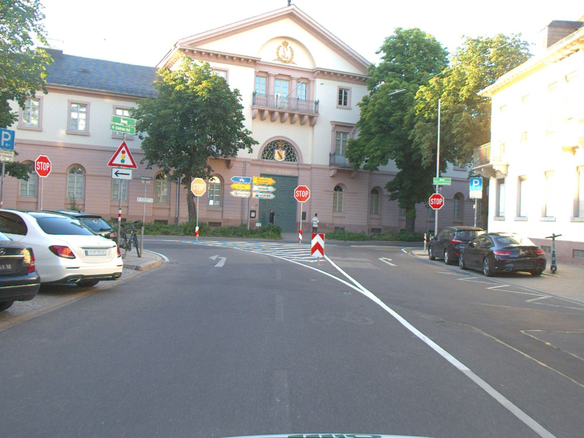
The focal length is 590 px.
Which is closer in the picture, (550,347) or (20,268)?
(550,347)

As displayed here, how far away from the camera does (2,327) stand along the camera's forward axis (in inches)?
314

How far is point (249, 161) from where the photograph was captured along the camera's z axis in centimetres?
4692

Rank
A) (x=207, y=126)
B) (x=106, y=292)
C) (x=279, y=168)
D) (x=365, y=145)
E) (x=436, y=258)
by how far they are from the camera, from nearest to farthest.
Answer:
(x=106, y=292) < (x=436, y=258) < (x=207, y=126) < (x=365, y=145) < (x=279, y=168)

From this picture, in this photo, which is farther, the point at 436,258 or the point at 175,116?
the point at 175,116

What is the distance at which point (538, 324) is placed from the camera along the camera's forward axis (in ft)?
31.2

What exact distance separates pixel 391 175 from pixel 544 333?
148ft

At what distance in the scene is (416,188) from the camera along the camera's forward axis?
45894 mm

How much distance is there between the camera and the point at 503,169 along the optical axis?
96.8 feet

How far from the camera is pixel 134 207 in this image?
44.1m

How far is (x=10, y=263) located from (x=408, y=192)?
1587 inches

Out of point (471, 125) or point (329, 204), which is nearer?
point (471, 125)

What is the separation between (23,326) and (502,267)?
573 inches

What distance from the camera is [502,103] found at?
30.6 meters

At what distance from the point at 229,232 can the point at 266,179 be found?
460 cm

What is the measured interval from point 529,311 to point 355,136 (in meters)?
40.7

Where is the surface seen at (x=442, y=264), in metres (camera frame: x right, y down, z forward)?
(6.15, 1.75, 23.96)

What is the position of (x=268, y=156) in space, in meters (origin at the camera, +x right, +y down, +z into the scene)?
(-2.27, -5.69, 56.67)

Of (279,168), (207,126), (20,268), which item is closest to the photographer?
(20,268)

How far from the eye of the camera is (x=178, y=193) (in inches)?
1782

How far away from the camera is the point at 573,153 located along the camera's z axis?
23.0 metres

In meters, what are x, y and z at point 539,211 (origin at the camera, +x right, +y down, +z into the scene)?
(10.97, -0.30, 25.89)

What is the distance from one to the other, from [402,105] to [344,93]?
9418mm
